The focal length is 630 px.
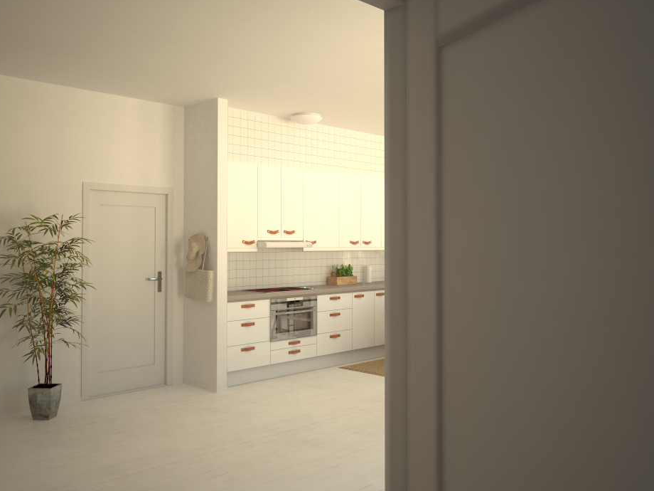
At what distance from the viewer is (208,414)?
5.42 meters

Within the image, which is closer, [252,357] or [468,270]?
[468,270]

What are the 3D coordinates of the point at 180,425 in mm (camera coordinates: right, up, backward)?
(-1176, -1443, -5092)

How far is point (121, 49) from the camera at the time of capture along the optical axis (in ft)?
15.3

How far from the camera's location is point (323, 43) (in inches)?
178

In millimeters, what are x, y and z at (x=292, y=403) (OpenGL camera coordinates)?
(-315, -1440, -5808)

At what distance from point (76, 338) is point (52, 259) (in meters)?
0.76

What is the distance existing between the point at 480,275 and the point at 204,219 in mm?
5504

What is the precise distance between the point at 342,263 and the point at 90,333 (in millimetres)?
3446

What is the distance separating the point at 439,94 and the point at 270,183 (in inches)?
233

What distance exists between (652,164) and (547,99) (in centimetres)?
21

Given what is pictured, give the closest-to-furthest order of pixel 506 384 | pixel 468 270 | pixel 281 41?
pixel 506 384, pixel 468 270, pixel 281 41

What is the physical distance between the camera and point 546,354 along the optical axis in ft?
3.09

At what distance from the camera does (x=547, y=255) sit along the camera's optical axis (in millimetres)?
937

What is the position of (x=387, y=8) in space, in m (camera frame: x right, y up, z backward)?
(0.13, 0.51, -1.36)

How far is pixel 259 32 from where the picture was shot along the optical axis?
14.0 feet

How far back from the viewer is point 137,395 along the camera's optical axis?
20.1 feet

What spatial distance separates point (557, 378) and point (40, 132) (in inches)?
222

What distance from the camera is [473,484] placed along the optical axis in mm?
1108

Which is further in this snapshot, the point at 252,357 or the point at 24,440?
the point at 252,357

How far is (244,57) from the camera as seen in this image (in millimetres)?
4851

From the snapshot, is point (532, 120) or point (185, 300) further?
point (185, 300)

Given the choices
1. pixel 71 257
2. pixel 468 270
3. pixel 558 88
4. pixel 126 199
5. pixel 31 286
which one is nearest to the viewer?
pixel 558 88
